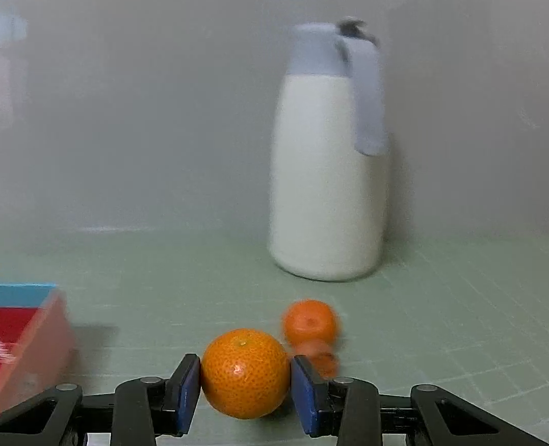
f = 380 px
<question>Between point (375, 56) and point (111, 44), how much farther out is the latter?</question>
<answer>Roughly 10 centimetres</answer>
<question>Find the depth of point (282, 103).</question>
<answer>Roughly 37 centimetres</answer>
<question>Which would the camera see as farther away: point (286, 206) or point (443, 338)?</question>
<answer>Point (286, 206)</answer>
